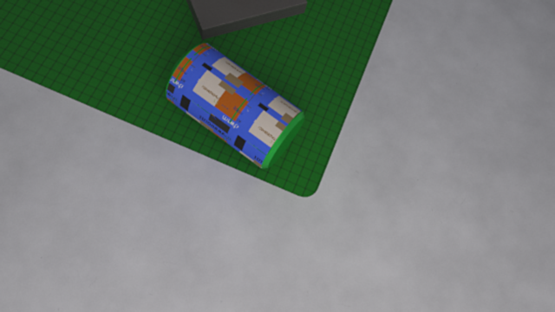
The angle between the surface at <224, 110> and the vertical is 50 degrees.
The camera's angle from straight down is 23 degrees.
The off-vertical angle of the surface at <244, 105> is 76 degrees.
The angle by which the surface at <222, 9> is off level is 0 degrees.
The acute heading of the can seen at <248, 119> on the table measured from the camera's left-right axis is 36 degrees.
